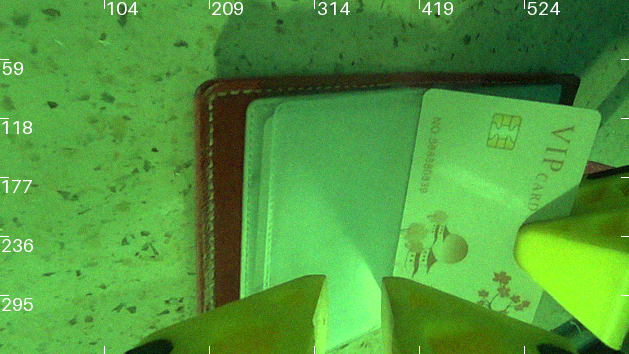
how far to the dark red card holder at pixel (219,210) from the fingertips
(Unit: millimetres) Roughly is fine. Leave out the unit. 40
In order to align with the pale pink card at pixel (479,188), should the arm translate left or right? right
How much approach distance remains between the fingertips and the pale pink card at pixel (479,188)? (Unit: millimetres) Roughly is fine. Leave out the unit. 52
